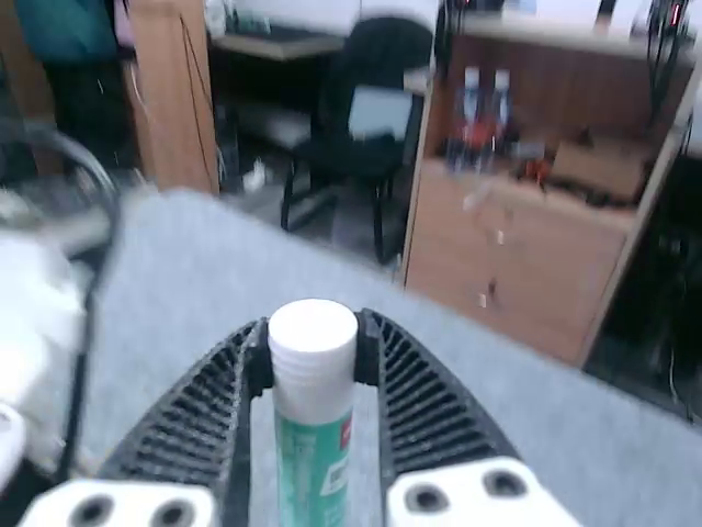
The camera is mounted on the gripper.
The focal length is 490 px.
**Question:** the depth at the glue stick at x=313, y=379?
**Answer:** It's 0.117 metres away.

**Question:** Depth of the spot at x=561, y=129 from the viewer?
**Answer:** Roughly 1.223 metres from the viewpoint.

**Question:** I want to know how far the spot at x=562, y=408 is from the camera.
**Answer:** The spot at x=562, y=408 sits about 0.460 metres away.

